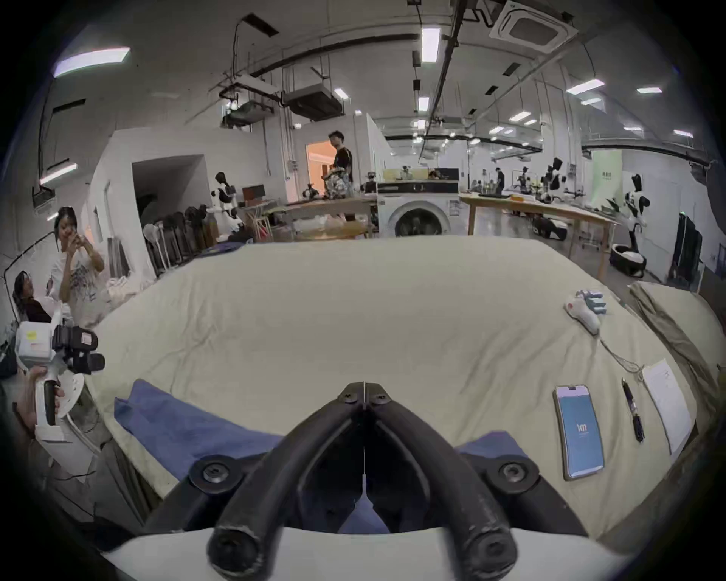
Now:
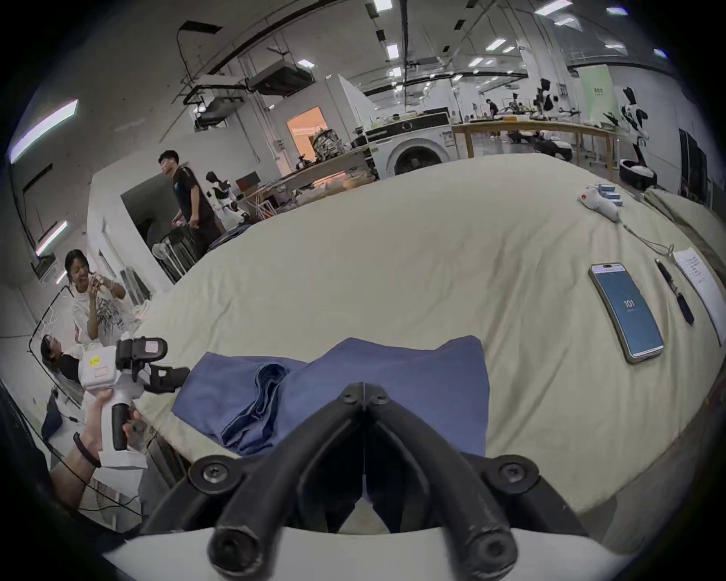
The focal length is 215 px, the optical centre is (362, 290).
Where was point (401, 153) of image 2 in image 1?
[406, 211]
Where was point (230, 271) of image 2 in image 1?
[214, 295]
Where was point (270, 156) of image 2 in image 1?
[282, 174]
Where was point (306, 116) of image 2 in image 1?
[326, 145]
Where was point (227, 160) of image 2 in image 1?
[241, 166]
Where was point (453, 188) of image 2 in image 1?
[448, 271]
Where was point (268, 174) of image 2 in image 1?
[274, 191]
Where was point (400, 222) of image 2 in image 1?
[391, 300]
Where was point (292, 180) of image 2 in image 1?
[295, 209]
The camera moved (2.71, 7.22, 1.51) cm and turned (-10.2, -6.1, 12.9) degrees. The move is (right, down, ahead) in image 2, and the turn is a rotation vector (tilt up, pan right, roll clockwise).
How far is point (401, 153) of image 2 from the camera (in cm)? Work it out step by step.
Same point in image 1: (406, 211)
Lens distortion: too large to triangulate
Depth ≈ 127.7 cm
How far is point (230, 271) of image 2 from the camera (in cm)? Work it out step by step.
Same point in image 1: (214, 295)
Lens distortion: too large to triangulate
Depth ≈ 64.9 cm
